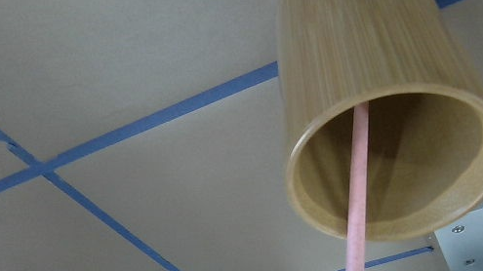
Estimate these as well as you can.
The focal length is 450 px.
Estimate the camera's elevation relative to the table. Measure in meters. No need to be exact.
0.24m.
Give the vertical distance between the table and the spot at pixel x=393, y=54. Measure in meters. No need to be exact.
0.11m.
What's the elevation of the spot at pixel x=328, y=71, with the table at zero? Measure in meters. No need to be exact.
0.11m.
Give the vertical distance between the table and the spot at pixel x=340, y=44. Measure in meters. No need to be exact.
0.10m.
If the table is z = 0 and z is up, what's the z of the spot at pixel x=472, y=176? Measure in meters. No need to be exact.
0.12m.
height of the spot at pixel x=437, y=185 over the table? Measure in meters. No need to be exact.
0.12m.
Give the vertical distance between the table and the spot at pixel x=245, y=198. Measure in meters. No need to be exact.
0.00m.
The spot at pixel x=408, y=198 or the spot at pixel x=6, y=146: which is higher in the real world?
The spot at pixel x=408, y=198.
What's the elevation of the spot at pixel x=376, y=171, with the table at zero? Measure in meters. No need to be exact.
0.09m.
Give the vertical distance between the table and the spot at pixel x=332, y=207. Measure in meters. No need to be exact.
0.12m.
